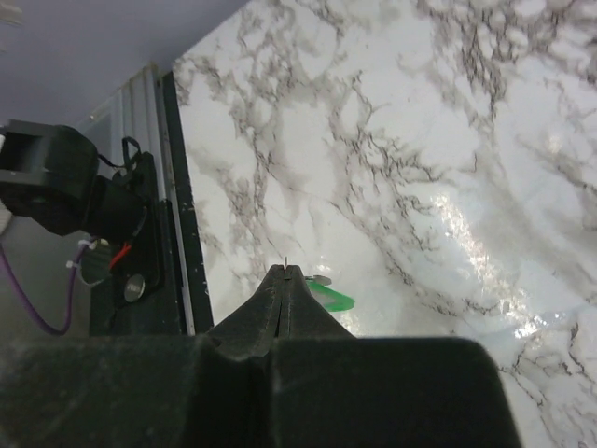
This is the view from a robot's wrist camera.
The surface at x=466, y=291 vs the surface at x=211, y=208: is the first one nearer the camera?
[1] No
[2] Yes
2
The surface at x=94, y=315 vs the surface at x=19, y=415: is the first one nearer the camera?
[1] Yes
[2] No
2
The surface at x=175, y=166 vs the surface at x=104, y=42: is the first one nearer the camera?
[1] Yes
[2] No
1
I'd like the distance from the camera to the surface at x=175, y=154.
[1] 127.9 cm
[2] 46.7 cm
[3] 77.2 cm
2
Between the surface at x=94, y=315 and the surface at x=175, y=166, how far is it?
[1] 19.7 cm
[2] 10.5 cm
1
